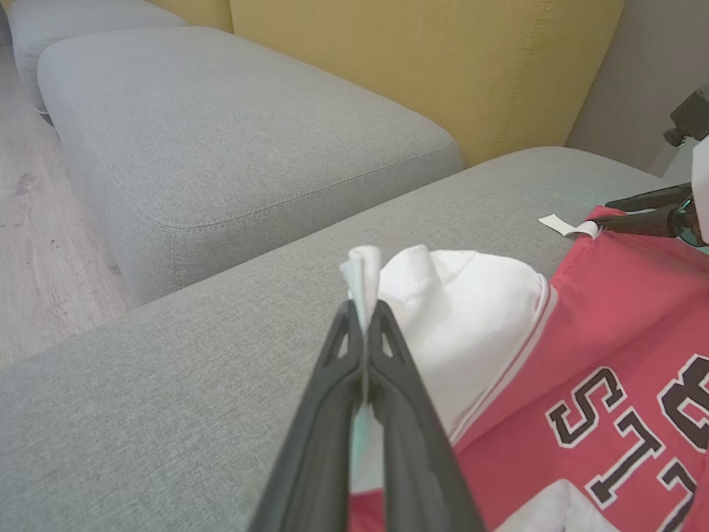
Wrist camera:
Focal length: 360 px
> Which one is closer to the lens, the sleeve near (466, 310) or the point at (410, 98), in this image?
sleeve near (466, 310)
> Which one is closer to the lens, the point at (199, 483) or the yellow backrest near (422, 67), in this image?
point at (199, 483)
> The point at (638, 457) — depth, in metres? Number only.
0.183
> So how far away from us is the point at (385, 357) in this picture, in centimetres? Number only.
8.0
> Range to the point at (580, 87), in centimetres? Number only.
71.5
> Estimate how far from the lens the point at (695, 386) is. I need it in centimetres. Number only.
21.9
